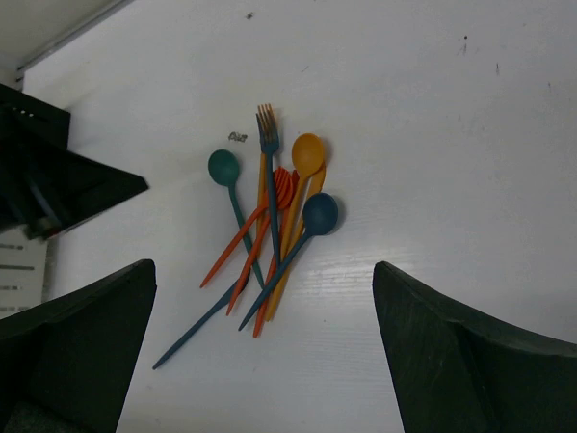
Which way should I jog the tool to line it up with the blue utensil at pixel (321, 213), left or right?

Right.

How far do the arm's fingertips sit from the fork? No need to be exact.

Roughly 13 inches.

